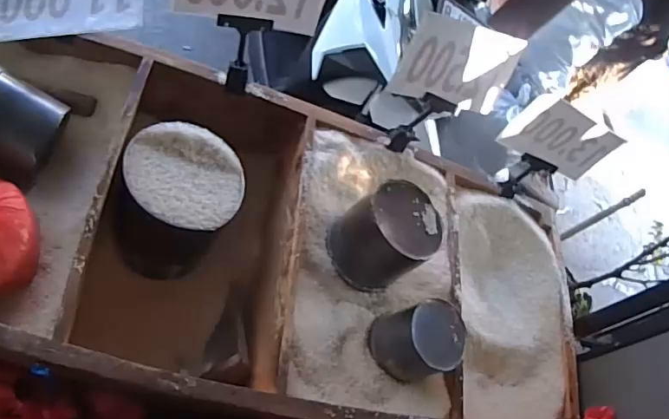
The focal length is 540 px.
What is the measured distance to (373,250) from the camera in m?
0.82

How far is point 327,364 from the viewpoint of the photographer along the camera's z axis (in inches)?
28.64

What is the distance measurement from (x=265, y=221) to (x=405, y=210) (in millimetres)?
278

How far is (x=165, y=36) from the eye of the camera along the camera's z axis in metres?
1.86

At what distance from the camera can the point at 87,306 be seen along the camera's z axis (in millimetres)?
774

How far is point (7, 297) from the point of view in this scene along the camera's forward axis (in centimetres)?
59.8

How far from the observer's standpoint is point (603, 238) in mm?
2683

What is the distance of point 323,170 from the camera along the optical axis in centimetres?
87.5

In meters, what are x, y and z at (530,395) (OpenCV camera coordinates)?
(0.366, 0.335, 0.891)

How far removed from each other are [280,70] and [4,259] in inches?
47.49

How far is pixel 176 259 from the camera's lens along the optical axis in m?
0.85

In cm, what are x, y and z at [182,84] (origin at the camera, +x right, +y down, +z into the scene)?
(-26.3, -22.1, 89.0)

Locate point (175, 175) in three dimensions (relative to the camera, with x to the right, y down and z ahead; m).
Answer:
(-0.233, -0.051, 0.760)

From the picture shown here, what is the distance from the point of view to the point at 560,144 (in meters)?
0.92
